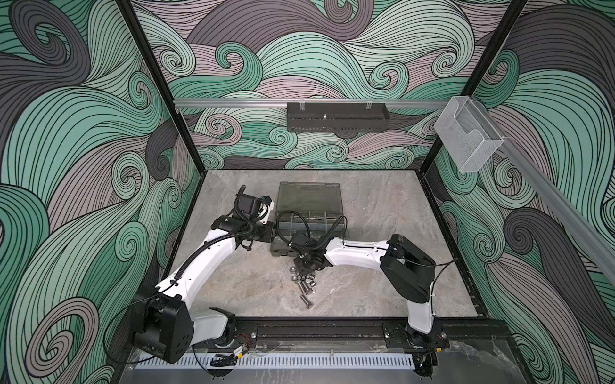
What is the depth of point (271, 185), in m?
1.173
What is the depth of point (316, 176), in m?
1.216
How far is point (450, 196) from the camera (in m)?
1.063
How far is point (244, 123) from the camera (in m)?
1.065
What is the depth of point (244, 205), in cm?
64.3
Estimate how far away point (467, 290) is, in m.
0.854
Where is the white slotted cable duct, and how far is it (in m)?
(397, 361), 0.709 m
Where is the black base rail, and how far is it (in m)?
(461, 332), 0.754 m
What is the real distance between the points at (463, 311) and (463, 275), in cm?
15.3
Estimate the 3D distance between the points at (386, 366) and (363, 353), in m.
0.071
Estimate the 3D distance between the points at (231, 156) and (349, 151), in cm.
60.9
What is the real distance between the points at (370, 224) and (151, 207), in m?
0.883
